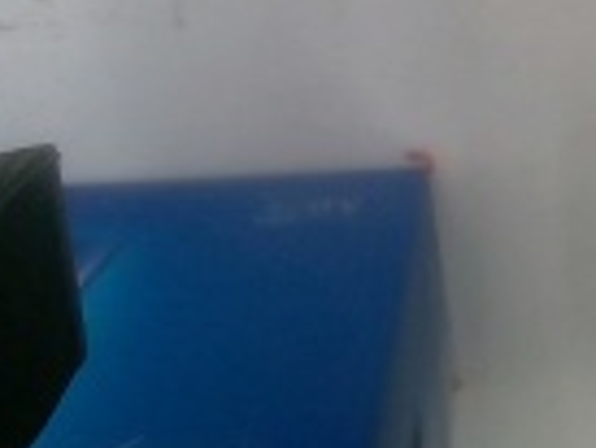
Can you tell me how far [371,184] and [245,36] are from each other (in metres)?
0.065

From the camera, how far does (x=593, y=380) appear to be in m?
0.359

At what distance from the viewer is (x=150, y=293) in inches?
10.94

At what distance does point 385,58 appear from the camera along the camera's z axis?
313 mm

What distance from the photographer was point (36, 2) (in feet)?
1.076

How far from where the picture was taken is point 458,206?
1.096 ft

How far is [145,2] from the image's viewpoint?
32.0 centimetres

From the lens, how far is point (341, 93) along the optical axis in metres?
0.322

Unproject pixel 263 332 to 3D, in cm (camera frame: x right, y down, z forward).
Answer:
(-0.8, 2.8, 25.2)

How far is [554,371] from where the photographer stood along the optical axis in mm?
361

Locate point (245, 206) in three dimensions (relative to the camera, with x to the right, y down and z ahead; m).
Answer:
(-0.016, -0.006, 0.321)

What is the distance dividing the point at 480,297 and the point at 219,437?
6.27 inches

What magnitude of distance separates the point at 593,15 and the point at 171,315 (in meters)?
0.159

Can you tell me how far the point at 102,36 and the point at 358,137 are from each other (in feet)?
0.306

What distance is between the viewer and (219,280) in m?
0.279

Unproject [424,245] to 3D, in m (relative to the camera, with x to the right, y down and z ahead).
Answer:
(0.042, 0.007, 0.308)
